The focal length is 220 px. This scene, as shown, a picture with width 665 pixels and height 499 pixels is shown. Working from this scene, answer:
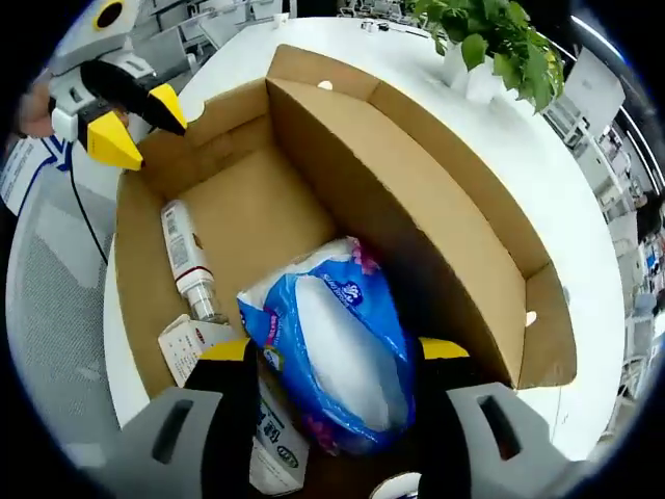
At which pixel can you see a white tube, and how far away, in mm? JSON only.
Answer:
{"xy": [184, 258], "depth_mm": 142}

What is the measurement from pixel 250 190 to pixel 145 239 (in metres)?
0.113

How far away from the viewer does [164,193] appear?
18.2 centimetres

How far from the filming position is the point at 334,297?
0.117 m

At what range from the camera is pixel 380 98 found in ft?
0.751

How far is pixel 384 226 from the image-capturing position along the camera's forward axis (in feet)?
0.393

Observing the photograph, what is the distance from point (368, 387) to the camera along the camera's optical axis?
0.096 meters

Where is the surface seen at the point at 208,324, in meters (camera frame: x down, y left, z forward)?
(0.049, 0.077, 0.112)

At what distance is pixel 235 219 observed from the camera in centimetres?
18.8

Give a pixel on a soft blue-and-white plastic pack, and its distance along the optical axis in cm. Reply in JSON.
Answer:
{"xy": [330, 338], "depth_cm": 10.7}

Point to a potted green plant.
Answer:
(488,37)

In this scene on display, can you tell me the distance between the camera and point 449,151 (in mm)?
195

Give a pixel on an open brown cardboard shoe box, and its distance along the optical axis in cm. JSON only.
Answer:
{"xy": [416, 198], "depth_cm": 11.2}

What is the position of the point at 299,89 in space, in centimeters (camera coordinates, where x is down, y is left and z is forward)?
(-13.6, 3.0, 15.5)

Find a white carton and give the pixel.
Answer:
(268, 449)

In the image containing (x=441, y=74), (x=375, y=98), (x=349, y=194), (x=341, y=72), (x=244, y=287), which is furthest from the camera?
(x=441, y=74)

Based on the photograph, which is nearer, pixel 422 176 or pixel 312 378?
pixel 312 378

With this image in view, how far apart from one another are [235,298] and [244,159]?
0.494 feet

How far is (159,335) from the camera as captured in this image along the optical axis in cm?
9.0

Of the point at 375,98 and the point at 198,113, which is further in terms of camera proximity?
the point at 198,113

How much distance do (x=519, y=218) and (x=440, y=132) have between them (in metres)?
0.124

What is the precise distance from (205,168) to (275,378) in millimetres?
212
